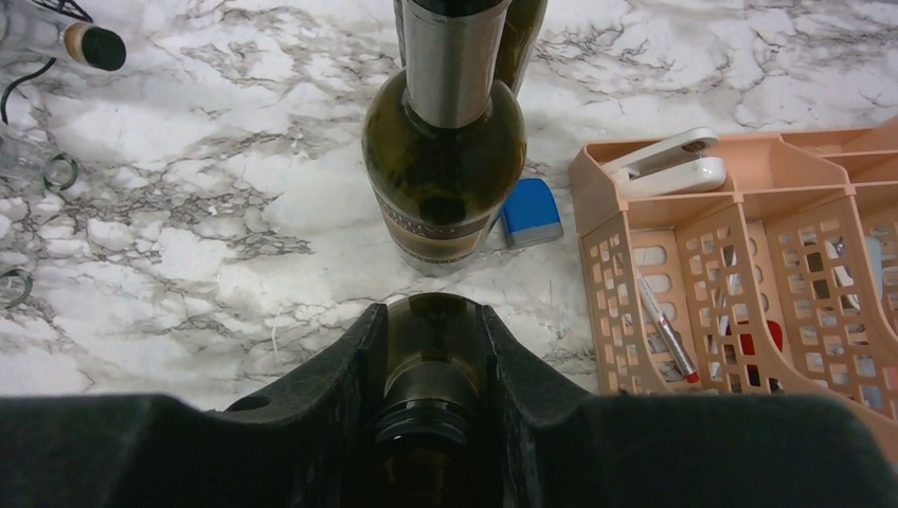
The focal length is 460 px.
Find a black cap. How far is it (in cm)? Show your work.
Position in the image: (104, 52)
Opposite edges: (98, 67), (108, 30)
Span in the image = √((108 - 98)² + (67 - 30)²) = 38 px
Actual span ≈ 2.7 cm
Distance = focal length × actual span / span in the image = 460 × 2.7 / 38 = 32.7 cm
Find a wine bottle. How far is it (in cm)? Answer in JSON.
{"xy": [444, 138], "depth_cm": 16.7}
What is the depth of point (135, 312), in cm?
36.1
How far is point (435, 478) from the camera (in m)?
0.091
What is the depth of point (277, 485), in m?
0.053
